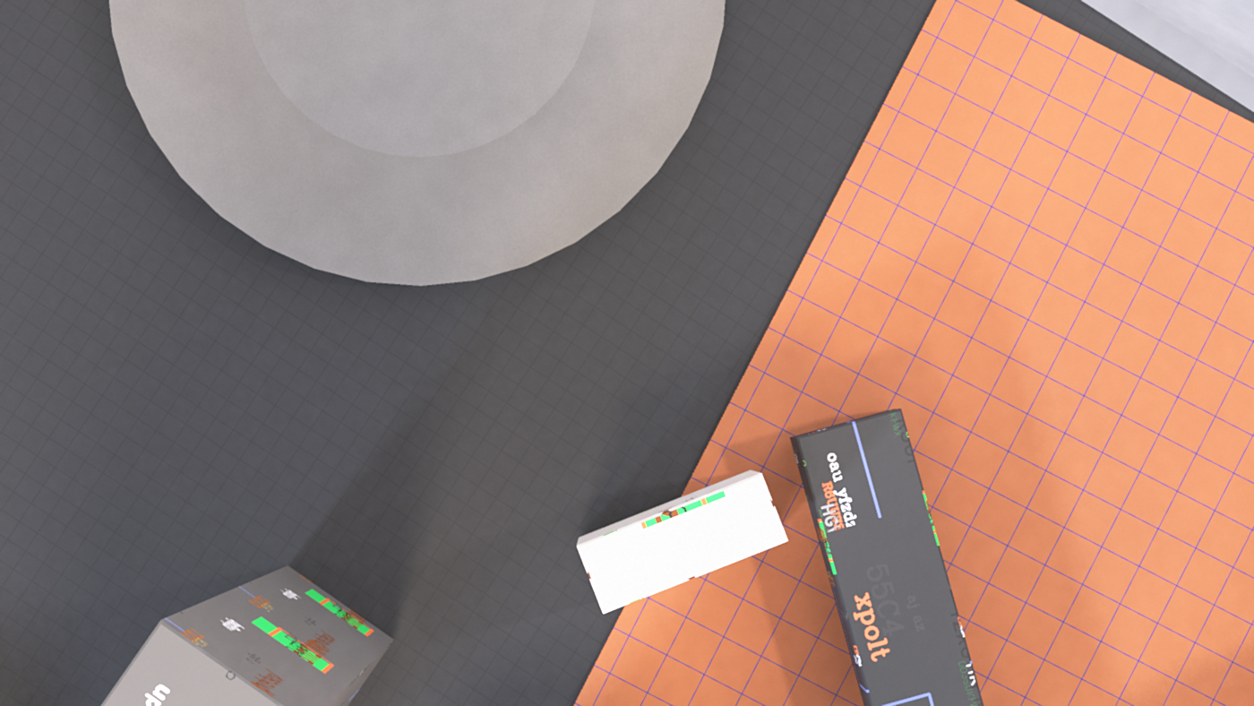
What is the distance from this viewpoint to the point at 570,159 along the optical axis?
1.010m

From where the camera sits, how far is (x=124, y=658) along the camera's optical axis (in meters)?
1.014

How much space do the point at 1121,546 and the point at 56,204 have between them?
0.447 metres

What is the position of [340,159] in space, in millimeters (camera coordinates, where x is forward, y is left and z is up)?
(1014, 114, 77)

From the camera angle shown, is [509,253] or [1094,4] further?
[1094,4]

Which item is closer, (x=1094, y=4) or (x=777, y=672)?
(x=777, y=672)

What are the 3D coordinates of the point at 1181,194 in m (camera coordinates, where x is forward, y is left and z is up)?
(1.020, -0.222, 0.063)

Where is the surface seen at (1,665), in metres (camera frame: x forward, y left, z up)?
(1.013, 0.249, -0.124)

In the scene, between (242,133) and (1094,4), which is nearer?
(242,133)

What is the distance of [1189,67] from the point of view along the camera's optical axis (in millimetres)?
1759

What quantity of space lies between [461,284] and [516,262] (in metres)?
0.028

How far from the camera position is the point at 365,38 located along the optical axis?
1.018 m

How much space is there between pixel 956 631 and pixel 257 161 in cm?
33.0

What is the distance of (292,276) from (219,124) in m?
0.066

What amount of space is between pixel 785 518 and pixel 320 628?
20.4cm

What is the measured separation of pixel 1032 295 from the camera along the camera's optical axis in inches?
40.10

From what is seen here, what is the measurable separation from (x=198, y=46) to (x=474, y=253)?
0.138 m

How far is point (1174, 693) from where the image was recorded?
1014mm

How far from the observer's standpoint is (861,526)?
978 mm

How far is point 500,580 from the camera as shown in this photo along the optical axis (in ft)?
3.333

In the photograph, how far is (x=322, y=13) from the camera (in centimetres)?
101.8
